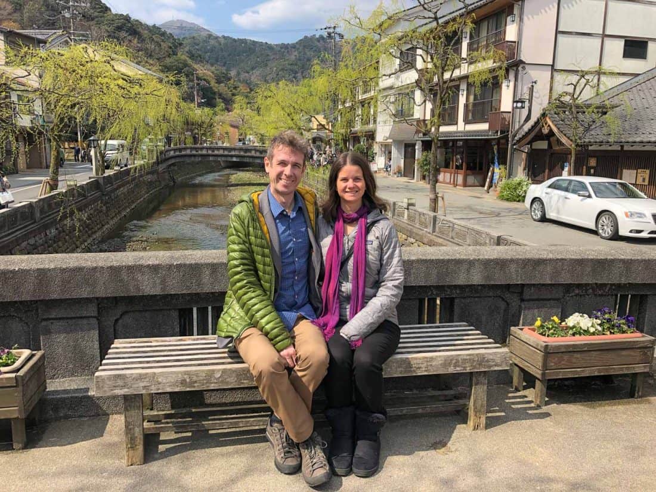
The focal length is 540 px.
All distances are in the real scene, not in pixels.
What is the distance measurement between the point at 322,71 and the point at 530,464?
34586 millimetres

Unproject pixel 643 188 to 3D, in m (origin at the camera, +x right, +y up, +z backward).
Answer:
(12.41, 2.25, -21.14)

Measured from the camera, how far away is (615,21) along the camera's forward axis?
27328 mm

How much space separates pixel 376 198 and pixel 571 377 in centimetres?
205

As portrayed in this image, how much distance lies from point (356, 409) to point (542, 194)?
53.4 ft

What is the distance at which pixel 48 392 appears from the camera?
3576 mm

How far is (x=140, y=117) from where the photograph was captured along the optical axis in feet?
96.8

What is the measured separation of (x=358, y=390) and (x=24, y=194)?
2334cm

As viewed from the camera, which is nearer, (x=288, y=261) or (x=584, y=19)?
(x=288, y=261)

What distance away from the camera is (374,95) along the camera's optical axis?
2250 cm

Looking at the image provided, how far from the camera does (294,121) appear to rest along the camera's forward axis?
128ft

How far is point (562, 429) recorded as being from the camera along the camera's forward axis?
361 centimetres

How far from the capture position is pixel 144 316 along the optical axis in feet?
12.6

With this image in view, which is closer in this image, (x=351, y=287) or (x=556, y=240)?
(x=351, y=287)

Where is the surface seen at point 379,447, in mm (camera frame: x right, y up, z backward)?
(310, -1212, -3234)

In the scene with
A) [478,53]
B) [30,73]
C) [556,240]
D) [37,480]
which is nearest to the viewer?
[37,480]

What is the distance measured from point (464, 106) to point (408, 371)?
2999 cm

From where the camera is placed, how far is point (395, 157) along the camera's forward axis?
139 feet

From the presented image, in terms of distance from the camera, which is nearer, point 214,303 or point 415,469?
point 415,469

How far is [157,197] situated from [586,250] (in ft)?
119

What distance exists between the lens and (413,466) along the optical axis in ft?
10.4

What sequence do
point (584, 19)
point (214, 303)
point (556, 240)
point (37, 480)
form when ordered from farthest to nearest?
point (584, 19) → point (556, 240) → point (214, 303) → point (37, 480)

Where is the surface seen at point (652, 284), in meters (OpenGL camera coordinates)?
(2.76, -0.33, -4.58)
